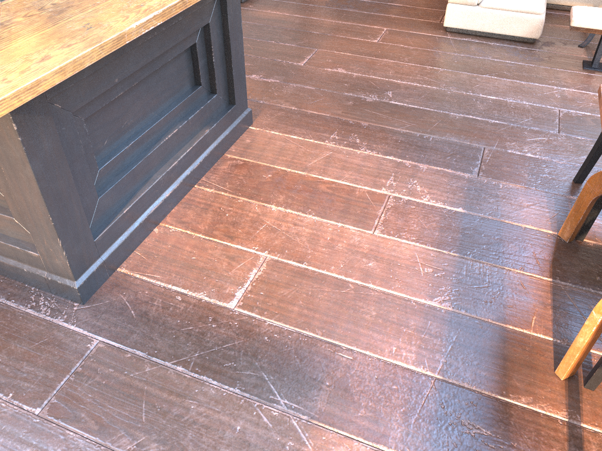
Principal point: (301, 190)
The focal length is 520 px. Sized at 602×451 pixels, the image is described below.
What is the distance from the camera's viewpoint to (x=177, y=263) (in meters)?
2.29

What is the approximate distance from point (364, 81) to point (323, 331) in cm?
218

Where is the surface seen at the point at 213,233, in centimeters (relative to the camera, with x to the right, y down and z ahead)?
(-41, 20, 245)

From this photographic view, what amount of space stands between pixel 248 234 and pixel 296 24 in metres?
2.71

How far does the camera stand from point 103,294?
215 cm

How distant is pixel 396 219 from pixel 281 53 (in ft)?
6.80

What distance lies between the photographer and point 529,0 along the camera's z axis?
4.12 metres

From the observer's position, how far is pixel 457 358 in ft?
6.28

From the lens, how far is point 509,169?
9.37 feet

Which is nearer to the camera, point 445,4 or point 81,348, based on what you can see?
point 81,348

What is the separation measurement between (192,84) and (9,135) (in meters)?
1.21

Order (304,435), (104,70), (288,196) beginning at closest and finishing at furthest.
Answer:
(304,435), (104,70), (288,196)

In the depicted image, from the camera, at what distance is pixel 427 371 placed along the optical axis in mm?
1871

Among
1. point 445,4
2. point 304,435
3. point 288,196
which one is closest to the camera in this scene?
point 304,435

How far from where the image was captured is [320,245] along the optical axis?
2.39 m

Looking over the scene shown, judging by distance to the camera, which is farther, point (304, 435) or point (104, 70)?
point (104, 70)

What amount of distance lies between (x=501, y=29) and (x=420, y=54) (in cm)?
76

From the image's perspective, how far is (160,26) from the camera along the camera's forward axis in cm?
218

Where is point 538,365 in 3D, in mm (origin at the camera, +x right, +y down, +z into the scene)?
(864, 637, 1890)

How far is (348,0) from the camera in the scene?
5.09m

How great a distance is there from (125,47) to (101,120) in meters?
0.34

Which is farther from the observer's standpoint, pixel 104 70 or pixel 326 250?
pixel 326 250

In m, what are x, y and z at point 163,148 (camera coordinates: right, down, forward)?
(-0.66, -0.20, 2.49)
